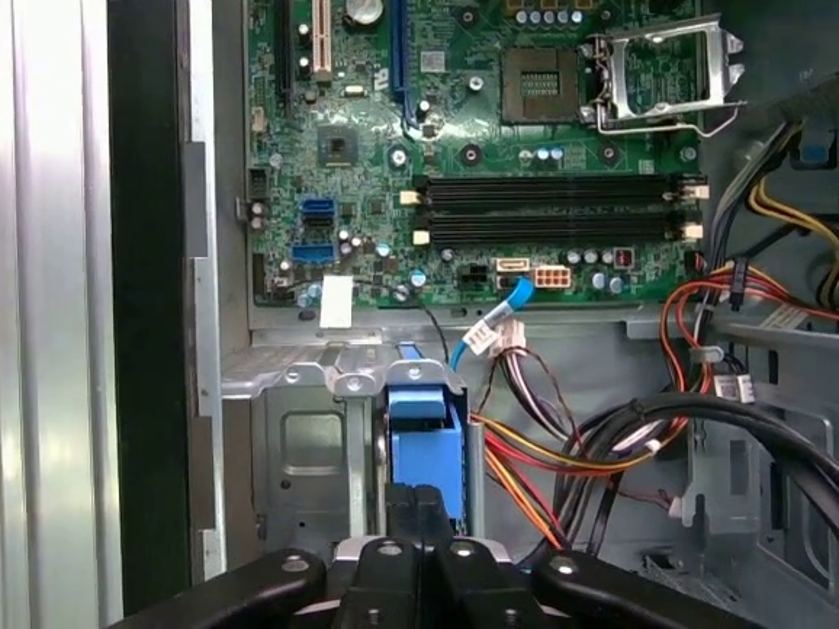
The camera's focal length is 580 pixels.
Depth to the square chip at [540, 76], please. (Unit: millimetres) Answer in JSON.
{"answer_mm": 313}
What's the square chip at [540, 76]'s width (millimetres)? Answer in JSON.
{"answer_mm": 41}
